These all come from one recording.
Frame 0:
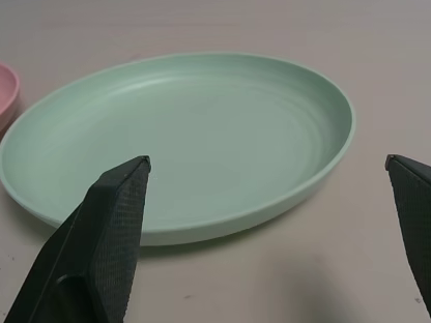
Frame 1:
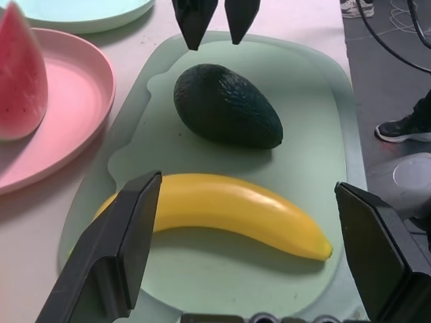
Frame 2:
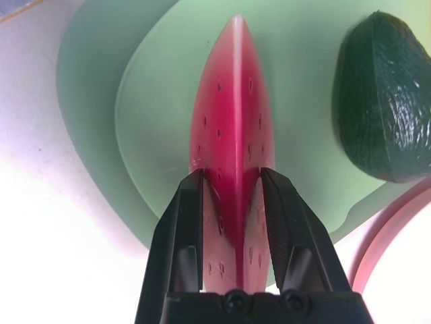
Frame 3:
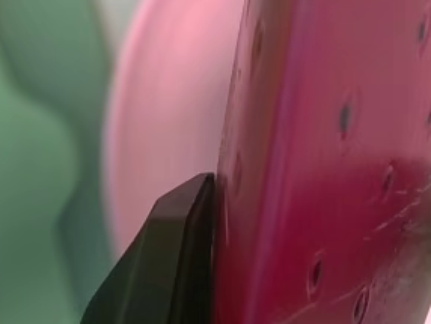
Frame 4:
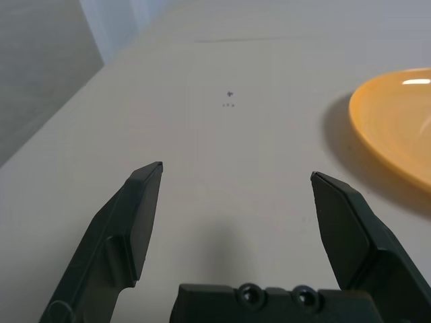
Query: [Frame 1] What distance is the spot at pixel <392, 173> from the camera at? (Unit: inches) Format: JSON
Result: {"estimate_in": 15.6}
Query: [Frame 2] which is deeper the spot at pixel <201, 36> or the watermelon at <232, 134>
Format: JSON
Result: {"estimate": "spot at pixel <201, 36>"}
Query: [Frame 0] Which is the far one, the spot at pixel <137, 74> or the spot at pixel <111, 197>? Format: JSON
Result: {"estimate": "spot at pixel <137, 74>"}
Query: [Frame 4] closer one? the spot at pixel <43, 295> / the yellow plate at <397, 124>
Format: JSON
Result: {"estimate": "spot at pixel <43, 295>"}
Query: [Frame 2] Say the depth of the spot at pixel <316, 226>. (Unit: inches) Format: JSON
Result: {"estimate_in": 3.5}
